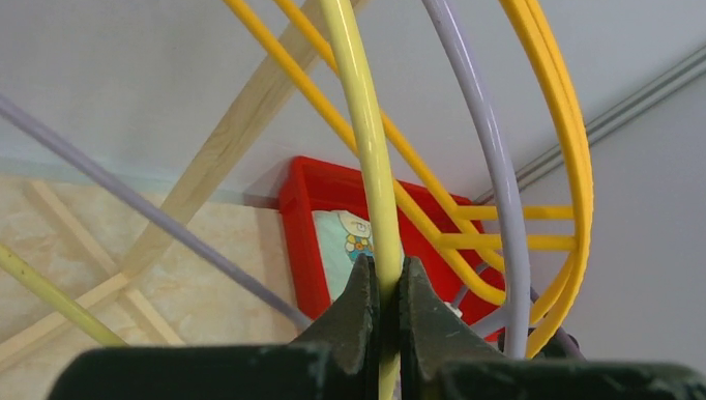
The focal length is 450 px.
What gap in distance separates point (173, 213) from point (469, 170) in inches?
22.46

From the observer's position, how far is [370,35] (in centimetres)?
49.1

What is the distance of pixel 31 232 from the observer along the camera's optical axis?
1.542ft

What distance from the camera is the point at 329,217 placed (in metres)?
0.709

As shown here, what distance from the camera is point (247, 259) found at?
0.607 meters

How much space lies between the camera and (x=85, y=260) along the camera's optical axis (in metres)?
0.482

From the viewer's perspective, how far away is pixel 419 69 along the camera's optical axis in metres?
0.557

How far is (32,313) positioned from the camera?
0.434 metres

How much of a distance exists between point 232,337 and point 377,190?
1.576 feet

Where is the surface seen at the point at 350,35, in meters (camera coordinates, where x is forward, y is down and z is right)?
(0.100, -0.036, 0.000)

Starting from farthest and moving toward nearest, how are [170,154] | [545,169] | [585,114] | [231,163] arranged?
[545,169] > [585,114] > [170,154] > [231,163]

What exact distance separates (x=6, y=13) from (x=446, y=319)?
1.519 ft

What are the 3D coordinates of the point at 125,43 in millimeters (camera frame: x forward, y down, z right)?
(438, -146, -211)

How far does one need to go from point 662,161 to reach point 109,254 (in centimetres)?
79.6

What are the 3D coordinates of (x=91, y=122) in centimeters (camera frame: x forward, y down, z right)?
(50.9, -8.3, -28.1)

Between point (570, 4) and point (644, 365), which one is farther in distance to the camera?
point (570, 4)

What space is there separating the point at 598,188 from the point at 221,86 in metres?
0.639

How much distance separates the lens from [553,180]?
81.8cm

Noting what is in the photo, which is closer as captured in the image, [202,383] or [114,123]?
[202,383]

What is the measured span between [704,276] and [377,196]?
2.428 feet

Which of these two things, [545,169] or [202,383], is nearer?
[202,383]

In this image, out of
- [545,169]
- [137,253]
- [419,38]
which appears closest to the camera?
[137,253]

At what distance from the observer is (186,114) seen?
532mm
